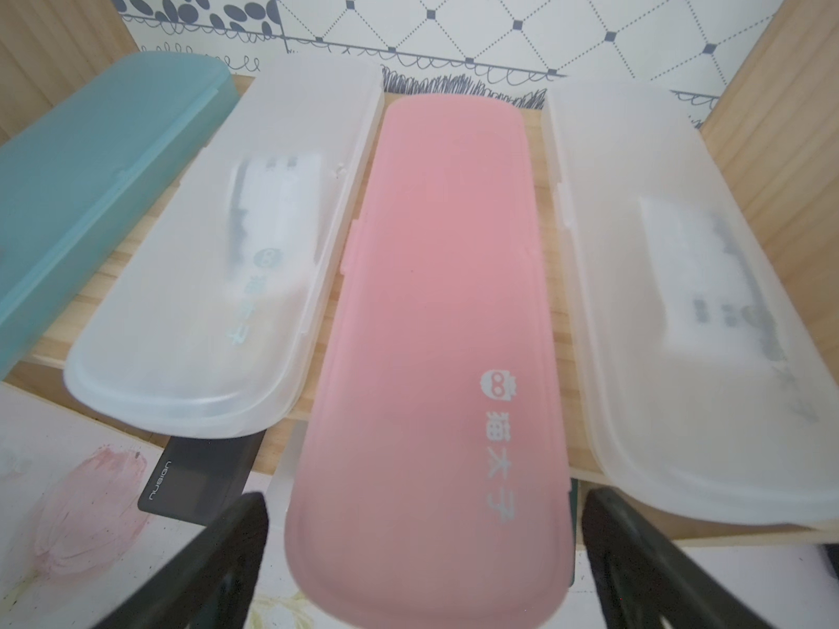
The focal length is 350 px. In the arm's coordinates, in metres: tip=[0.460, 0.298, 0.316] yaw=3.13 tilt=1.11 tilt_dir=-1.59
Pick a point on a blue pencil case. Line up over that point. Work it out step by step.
Blue pencil case: at (33, 216)
Where the gripper would land: (423, 508)
Gap right in the image ≈ -0.161 m
Gap up in the image ≈ 0.096 m
Image right, in the arm's axes = (cos(yaw), sin(yaw)) = (cos(3.13), sin(3.13)) = (-1.000, 0.012)
Image up, in the arm's axes = (-sin(yaw), cos(yaw)) = (-0.012, -1.000)
Move = gap right × image right + gap up × image up = -0.161 × (-1.000, 0.012) + 0.096 × (-0.012, -1.000) = (0.160, -0.098) m
New position = tip + move = (0.460, 0.298) + (0.160, -0.098) = (0.620, 0.200) m
Length of the move = √(0.160² + (-0.098)²) = 0.188 m
Lined up to begin with (within 0.02 m)? 0.188 ≥ 0.02, so no
